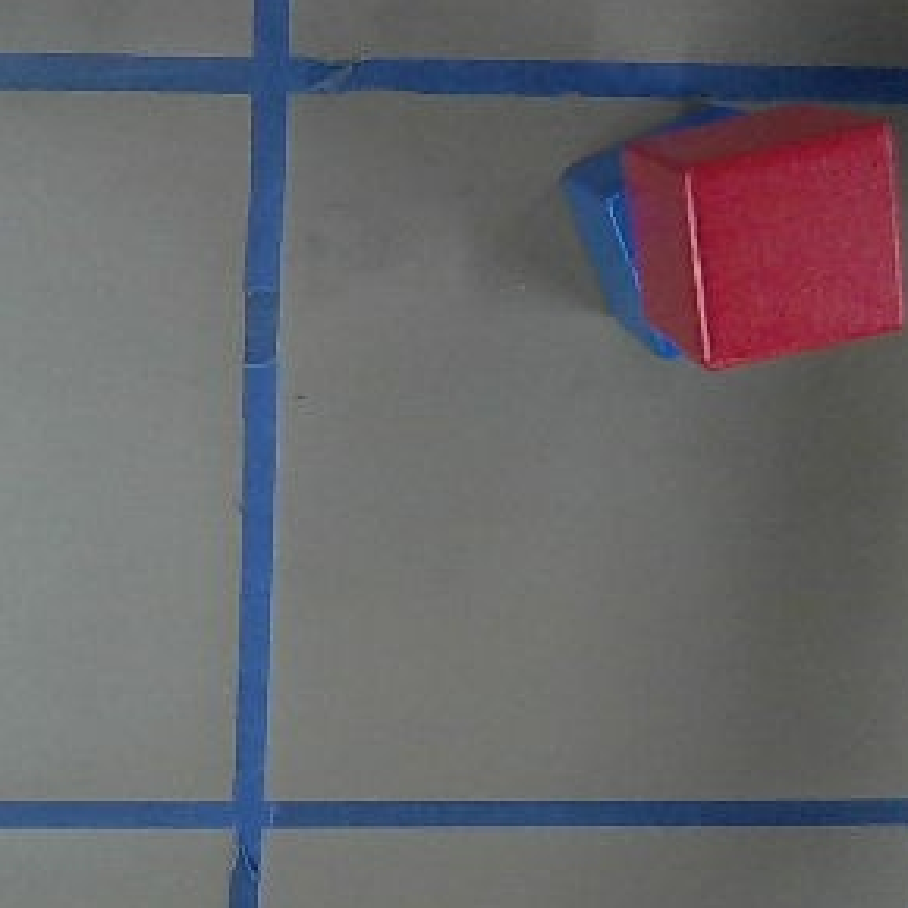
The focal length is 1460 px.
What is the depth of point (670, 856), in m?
0.498
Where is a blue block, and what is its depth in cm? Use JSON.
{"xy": [595, 183], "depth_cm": 39.7}
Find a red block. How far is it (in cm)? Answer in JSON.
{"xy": [768, 208], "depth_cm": 33.0}
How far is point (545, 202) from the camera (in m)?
0.426
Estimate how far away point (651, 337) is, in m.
0.393
